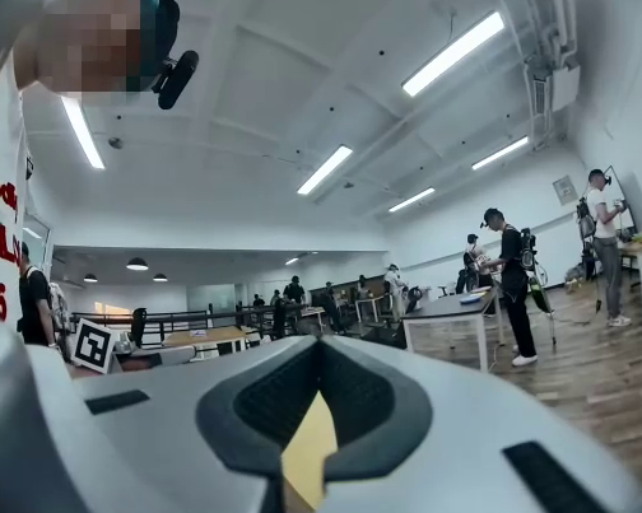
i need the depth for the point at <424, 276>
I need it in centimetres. ~488.9 cm
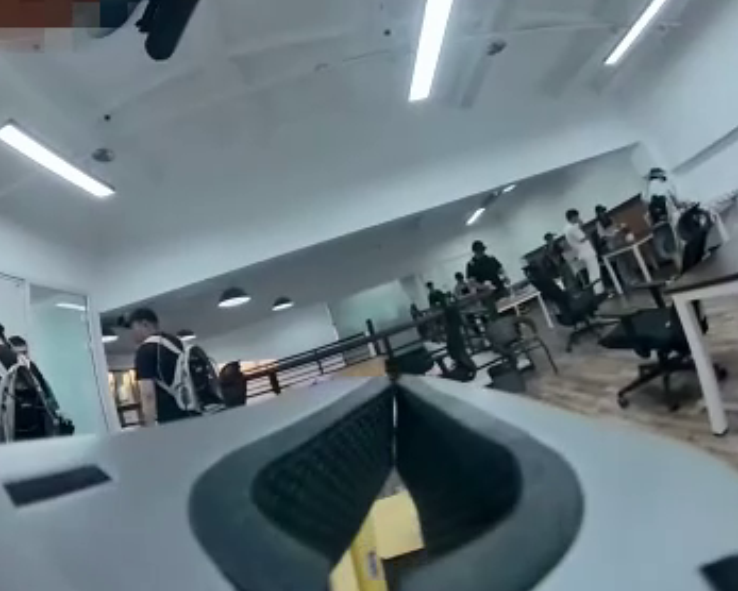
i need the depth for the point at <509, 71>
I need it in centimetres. ~302.9 cm
